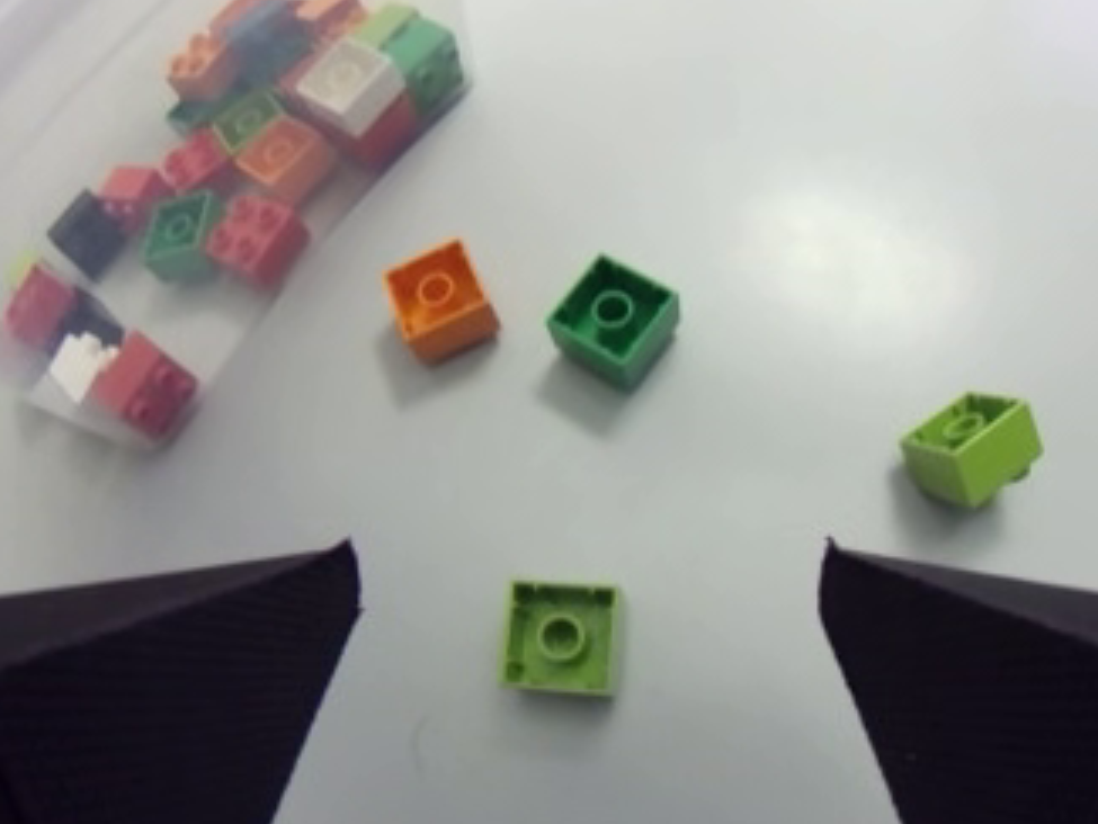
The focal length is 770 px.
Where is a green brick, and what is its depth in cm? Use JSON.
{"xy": [562, 616], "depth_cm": 20.6}
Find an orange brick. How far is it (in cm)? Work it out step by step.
Location: (440, 309)
Edges: (399, 324), (478, 285)
Size in the image = sqrt((478 - 399)^2 + (324 - 285)^2) = 88 px
Actual size ≈ 3.2 cm
Distance from the camera = focal length * actual size / size in the image = 770 * 3.2 / 88 = 28.0 cm
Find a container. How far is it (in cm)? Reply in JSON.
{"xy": [170, 35], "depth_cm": 18.6}
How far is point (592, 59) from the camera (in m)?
0.33
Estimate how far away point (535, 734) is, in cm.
21.2
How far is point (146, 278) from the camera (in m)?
0.23
